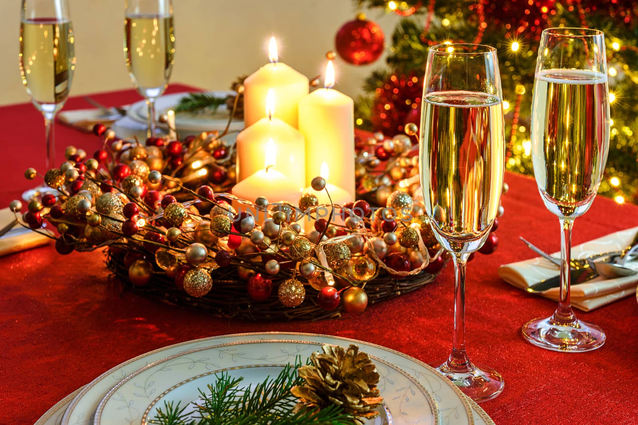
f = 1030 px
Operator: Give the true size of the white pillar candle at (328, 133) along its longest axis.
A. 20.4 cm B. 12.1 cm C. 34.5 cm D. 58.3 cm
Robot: B
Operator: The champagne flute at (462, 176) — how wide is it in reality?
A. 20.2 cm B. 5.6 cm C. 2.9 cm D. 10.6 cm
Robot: B
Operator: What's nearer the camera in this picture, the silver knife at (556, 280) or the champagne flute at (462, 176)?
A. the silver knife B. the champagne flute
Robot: B
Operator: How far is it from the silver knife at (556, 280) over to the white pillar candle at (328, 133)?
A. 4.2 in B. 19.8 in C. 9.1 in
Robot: C
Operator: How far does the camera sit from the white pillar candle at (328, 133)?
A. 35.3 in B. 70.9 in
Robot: A
